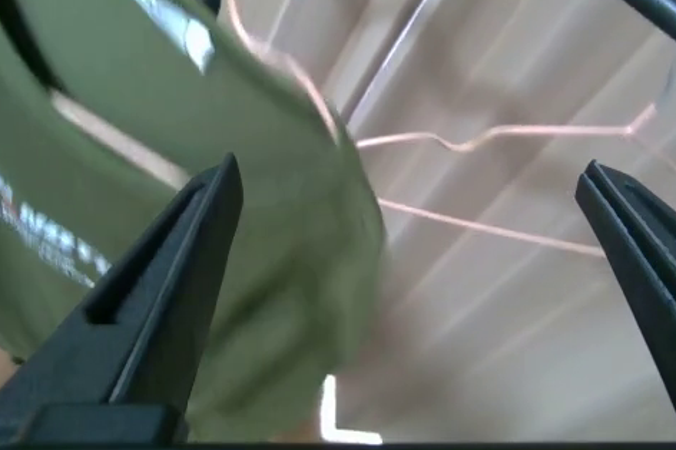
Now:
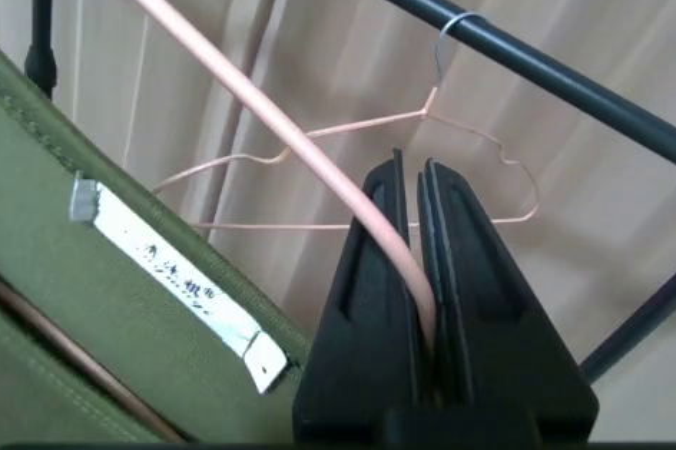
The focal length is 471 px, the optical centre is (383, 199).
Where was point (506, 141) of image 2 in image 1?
[651, 175]
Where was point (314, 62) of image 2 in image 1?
[464, 48]
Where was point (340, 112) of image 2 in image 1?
[475, 105]
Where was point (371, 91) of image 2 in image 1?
[517, 90]
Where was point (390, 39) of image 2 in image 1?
[555, 41]
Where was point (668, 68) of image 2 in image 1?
out of view
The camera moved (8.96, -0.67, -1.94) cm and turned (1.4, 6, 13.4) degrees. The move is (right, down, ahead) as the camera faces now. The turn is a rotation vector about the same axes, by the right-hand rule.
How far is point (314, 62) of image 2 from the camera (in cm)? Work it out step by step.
In image 1: (464, 48)
Lens distortion: small
Corrected for the turn = (464, 48) rotated by (-1.4, -6, -13.4) degrees = (379, 53)
Disparity in x = 379 − 314 = 65 px
Pixels from centre = 379 − 383 = -4 px
Depth = (focal length × move right − pixels from centre × move ahead) ÷ disparity = (471 × 8.96 − (-4) × (-1.94)) ÷ 65 = (4220.16 − 7.76) ÷ 65 = 4212.4 ÷ 65 = 64.8 cm
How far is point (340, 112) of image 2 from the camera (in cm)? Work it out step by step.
In image 1: (475, 105)
Lens distortion: small
Corrected for the turn = (475, 105) rotated by (-1.4, -6, -13.4) degrees = (402, 105)
Disparity in x = 402 − 340 = 62 px
Pixels from centre = 402 − 383 = 19 px
Depth = (focal length × move right − pixels from centre × move ahead) ÷ disparity = (471 × 8.96 − 19 × (-1.94)) ÷ 62 = (4220.16 − (-36.86)) ÷ 62 = 4257.02 ÷ 62 = 68.7 cm
